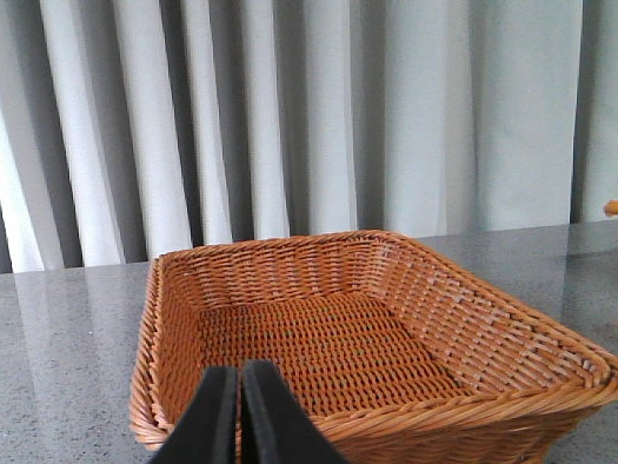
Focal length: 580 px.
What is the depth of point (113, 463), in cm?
34.3
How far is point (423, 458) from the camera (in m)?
0.28
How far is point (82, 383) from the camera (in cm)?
44.6
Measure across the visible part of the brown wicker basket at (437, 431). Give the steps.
Actual span ≈ 26.9 cm
Opposite edges: (144, 313), (596, 410)
Span in pixels = √((596 - 144)² + (410 - 313)²) = 462 px
